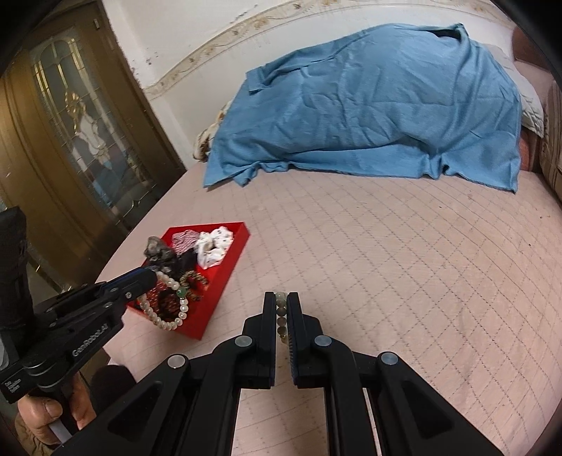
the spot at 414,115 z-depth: 13.8 in
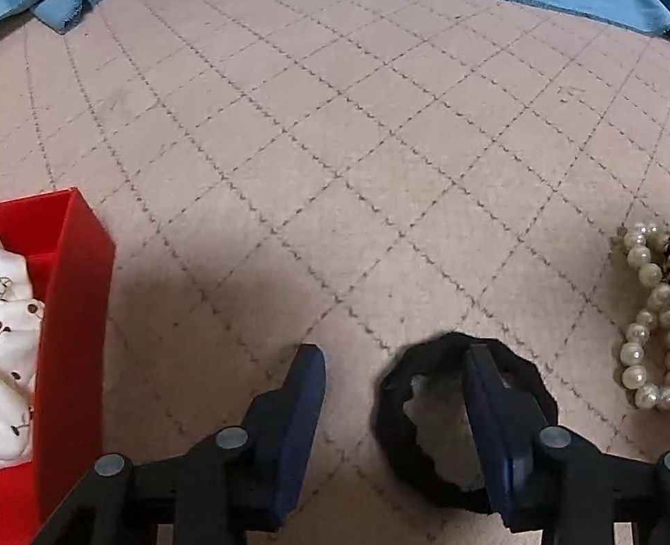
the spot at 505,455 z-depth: 2.7 in
